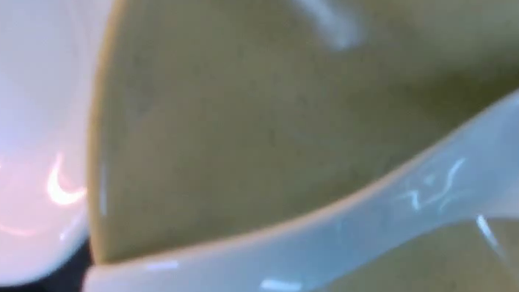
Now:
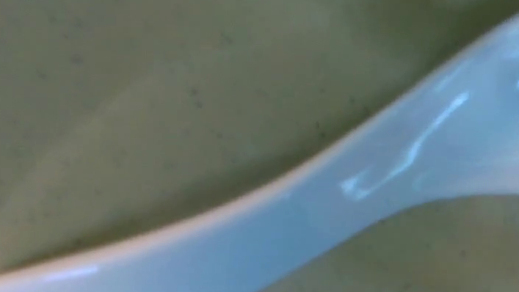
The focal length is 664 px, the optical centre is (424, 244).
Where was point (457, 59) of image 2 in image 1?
[471, 126]
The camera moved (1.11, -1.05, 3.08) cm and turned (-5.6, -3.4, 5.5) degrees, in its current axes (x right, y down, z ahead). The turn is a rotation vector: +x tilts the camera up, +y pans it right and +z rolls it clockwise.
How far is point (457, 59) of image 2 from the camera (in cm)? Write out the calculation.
Same point in image 1: (471, 126)
Lens distortion: small
Without the rotation = (471, 126) rotated by (5.6, 3.4, -5.5) degrees = (497, 51)
Disparity in x = 497 - 457 = 40 px
Pixels from centre = 497 - 424 = 73 px
Depth = (focal length * move right - pixels from centre * move ahead) / disparity = (664 * 1.11 - 73 * 3.08) / 40 = (737.04 - 224.84) / 40 = 512.2 / 40 = 12.8 cm
